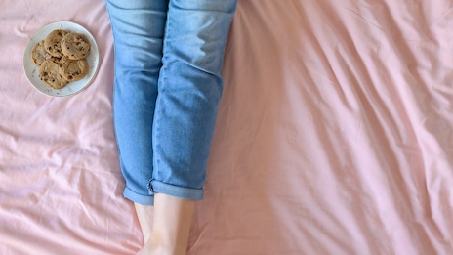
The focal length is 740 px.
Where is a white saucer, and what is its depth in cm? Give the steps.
Pixel: (34, 68)
Edge pixels: (25, 75), (97, 43)
Apparent span = sqrt((97 - 25)**2 + (75 - 43)**2) = 79 px
Real span ~ 17.1 cm
Distance = focal length * real span / apparent span = 740 * 17.1 / 79 = 160.2 cm
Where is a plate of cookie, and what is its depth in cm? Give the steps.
Pixel: (61, 59)
Edge pixels: (32, 84), (90, 33)
Apparent span = sqrt((90 - 32)**2 + (84 - 33)**2) = 77 px
Real span ~ 16.6 cm
Distance = focal length * real span / apparent span = 740 * 16.6 / 77 = 159.5 cm
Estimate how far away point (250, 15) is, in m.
1.63
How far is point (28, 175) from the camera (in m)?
1.56
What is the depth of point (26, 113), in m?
1.60
